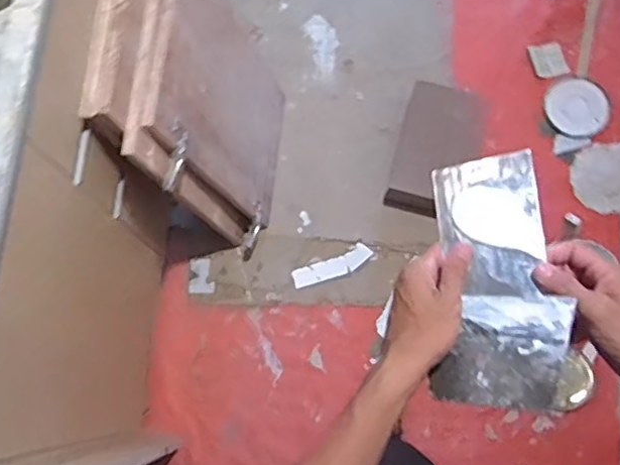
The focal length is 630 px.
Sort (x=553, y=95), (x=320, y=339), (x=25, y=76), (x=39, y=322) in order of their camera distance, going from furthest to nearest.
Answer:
(x=553, y=95), (x=320, y=339), (x=39, y=322), (x=25, y=76)

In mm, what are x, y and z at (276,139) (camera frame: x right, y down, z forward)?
(-85, -237, 1617)

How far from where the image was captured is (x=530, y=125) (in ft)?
5.37

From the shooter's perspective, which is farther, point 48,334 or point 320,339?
point 320,339

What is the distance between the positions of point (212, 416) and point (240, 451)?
0.336 feet

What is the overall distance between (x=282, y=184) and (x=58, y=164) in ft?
2.71

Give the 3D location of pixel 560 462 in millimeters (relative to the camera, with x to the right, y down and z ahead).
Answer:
(578, 531, 1437)

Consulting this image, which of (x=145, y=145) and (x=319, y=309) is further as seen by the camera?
(x=319, y=309)

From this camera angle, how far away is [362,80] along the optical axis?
1677 millimetres

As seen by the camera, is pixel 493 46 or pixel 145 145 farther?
pixel 493 46

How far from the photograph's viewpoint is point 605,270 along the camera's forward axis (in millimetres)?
540

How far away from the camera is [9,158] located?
0.71 m

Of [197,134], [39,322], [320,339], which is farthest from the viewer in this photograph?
[320,339]

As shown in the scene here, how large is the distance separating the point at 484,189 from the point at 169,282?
1043 mm

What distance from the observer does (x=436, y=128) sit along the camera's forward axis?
1.61 m

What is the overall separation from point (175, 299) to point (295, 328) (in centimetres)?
29.3

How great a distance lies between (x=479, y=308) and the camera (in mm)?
553

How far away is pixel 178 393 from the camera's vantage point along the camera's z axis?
1.44 meters

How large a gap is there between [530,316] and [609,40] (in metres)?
1.47

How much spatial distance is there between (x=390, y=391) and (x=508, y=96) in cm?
132.6

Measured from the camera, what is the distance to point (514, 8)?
5.715ft

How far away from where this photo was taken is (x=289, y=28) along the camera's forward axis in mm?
1742

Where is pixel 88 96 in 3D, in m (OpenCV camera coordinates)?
(-0.326, -0.200, 0.935)
